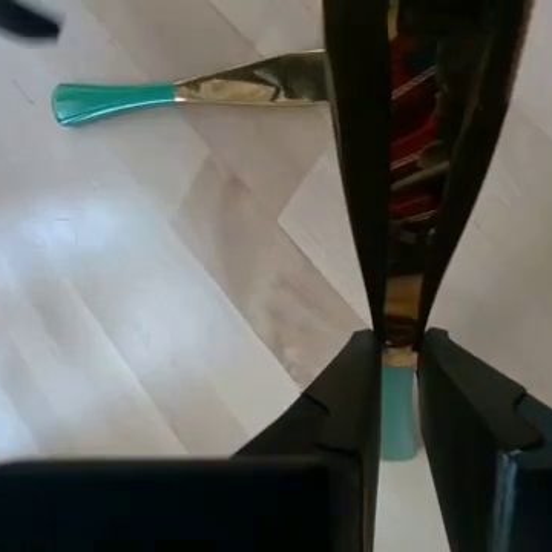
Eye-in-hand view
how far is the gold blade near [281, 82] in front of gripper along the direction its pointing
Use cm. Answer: 11.4 cm
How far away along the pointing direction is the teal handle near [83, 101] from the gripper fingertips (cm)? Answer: 17.8 cm
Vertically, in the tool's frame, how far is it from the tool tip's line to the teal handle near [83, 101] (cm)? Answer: 5.0 cm up
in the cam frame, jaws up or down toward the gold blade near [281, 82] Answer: up
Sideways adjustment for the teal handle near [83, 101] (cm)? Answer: 15.0 cm to the left
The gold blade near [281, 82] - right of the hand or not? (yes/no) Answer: no
